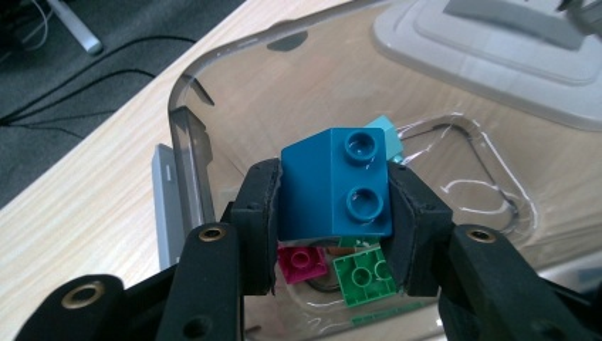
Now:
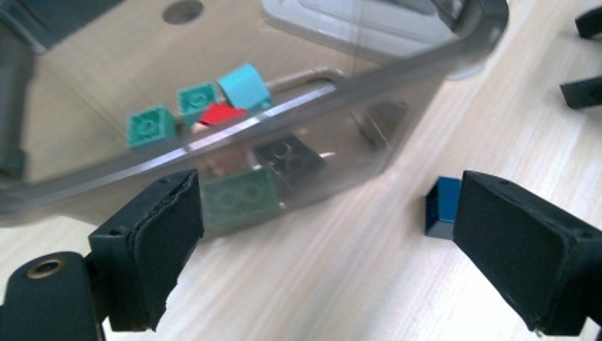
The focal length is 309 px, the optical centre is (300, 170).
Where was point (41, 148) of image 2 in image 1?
hidden
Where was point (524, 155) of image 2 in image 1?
out of view
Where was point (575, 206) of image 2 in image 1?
out of view
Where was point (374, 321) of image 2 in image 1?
out of view
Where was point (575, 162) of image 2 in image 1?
out of view
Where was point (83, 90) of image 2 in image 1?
[233, 155]
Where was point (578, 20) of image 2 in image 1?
out of view
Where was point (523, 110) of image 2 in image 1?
out of view
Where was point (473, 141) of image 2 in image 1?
out of view
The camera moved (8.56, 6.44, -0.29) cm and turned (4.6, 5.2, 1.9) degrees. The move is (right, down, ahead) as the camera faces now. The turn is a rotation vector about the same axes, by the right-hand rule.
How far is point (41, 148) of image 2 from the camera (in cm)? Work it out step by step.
In image 1: hidden, so can't triangulate
Depth by eye ~ 15.5 cm
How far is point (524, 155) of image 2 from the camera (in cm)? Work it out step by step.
In image 1: out of view, so can't triangulate
Depth by eye ~ 24.1 cm
